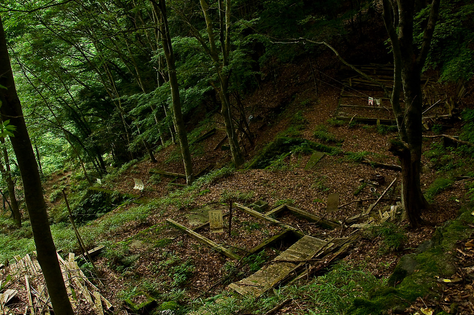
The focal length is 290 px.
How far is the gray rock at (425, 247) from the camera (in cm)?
407.0
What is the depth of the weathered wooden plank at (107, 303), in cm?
521.9
